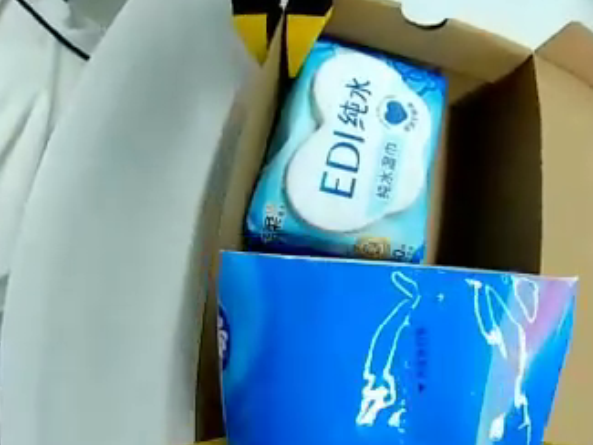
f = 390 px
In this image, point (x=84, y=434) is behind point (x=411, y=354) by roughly 14.1 cm.
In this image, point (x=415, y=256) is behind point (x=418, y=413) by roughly 13.4 cm.
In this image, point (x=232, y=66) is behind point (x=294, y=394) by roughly 21.0 cm.
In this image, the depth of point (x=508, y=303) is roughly 7.5 cm.
